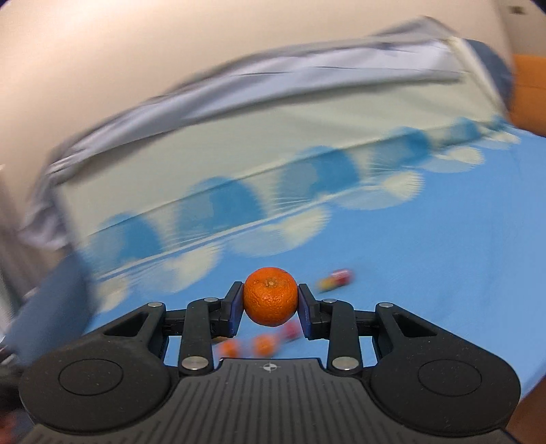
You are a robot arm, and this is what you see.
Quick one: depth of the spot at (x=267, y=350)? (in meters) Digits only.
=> 0.340
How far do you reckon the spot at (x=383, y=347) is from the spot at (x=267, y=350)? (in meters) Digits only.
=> 0.303
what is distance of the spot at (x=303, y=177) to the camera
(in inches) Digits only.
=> 27.5
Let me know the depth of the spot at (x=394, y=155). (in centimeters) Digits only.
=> 70.1
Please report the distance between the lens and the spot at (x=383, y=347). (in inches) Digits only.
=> 2.9
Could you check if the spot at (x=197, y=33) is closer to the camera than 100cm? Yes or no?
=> yes
